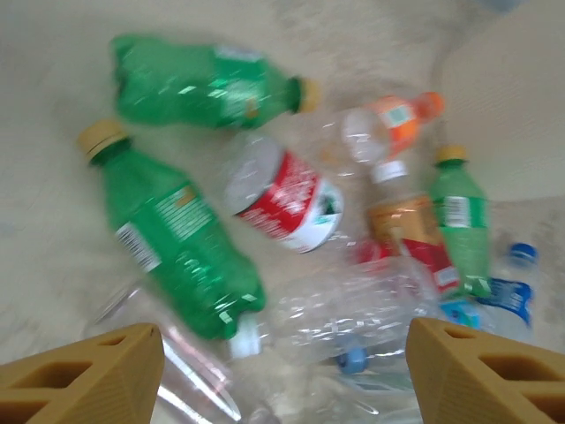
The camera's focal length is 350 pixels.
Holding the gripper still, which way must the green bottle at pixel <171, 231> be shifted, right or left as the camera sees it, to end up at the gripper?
Right
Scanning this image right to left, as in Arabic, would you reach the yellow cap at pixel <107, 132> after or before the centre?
After
